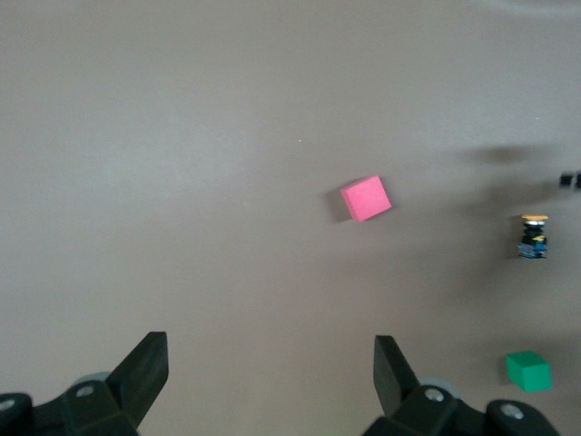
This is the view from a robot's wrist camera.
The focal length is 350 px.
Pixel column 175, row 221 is zero centimetres above the table.
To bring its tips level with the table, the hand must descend forty-nine centimetres.
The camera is sixty-four centimetres above the table.
